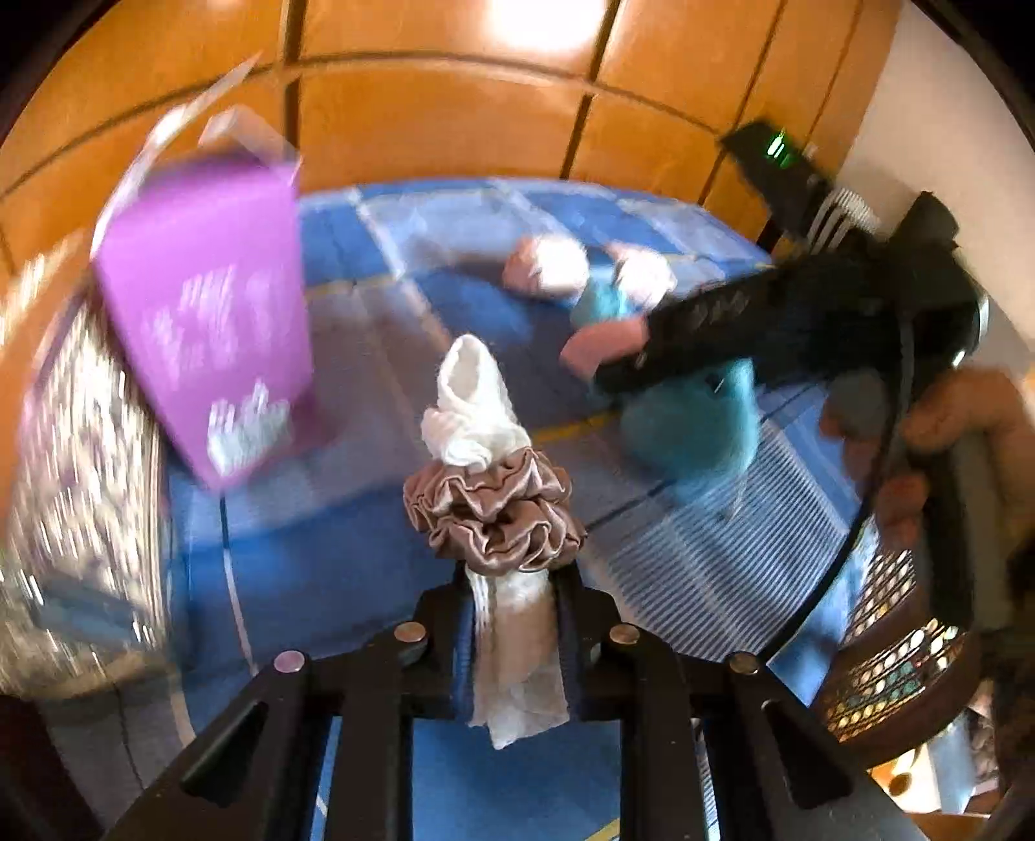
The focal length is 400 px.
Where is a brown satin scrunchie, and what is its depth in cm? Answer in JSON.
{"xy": [504, 518], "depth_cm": 9.5}
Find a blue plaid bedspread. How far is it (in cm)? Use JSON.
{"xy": [310, 559], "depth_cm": 12.6}
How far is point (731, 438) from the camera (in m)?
0.15
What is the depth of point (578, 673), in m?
0.07
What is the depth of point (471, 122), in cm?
35.8
